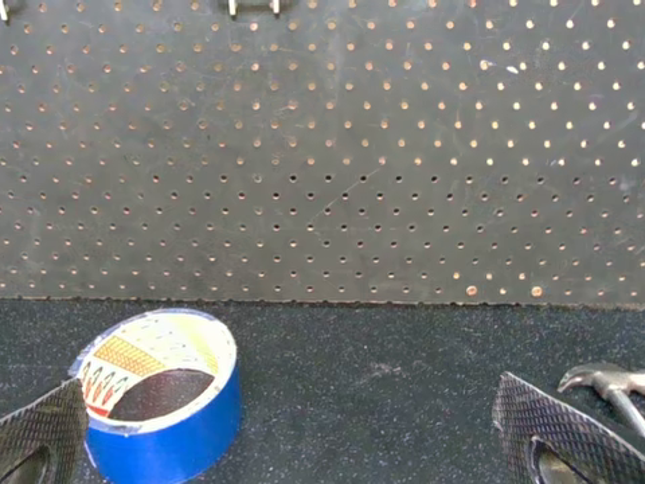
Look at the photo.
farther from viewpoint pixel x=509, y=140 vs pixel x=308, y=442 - pixel x=509, y=140
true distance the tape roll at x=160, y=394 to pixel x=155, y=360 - 2.2 cm
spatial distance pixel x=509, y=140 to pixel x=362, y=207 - 11.2 cm
